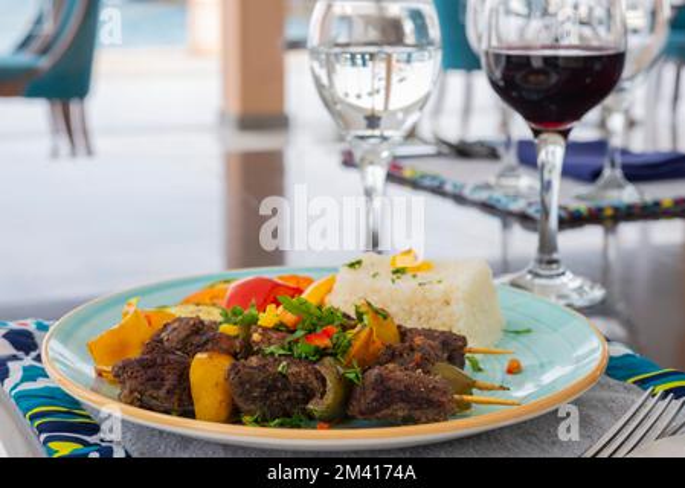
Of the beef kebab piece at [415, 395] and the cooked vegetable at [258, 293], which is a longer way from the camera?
The cooked vegetable.
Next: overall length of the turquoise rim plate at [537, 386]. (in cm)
About 26.5 centimeters.
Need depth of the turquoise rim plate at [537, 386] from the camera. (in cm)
About 78.7 centimeters.
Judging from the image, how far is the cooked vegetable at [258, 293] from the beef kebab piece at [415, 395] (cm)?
About 22.9 centimeters.
